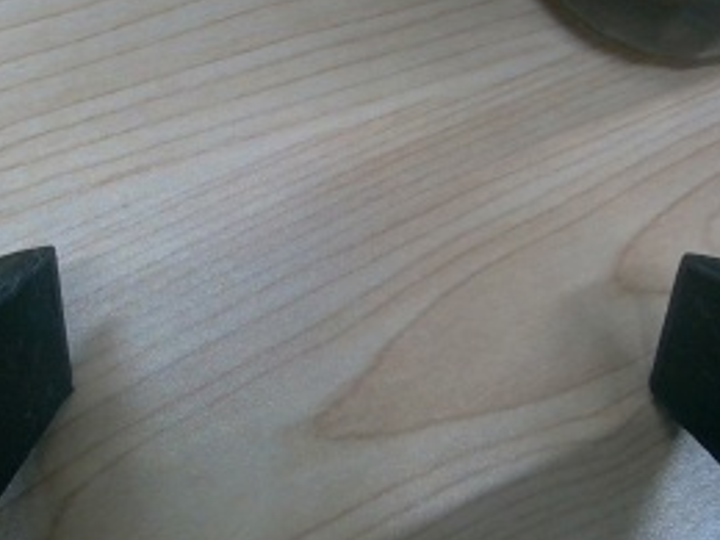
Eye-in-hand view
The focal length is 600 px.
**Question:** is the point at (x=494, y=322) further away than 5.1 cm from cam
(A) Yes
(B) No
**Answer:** A

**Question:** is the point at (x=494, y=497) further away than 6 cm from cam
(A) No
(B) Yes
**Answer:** B

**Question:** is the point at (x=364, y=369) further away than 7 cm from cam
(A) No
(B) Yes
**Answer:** B

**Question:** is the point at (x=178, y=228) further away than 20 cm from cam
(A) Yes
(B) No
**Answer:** B

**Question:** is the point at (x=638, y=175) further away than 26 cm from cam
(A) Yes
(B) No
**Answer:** B

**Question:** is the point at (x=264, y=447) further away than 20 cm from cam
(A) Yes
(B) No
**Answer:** B

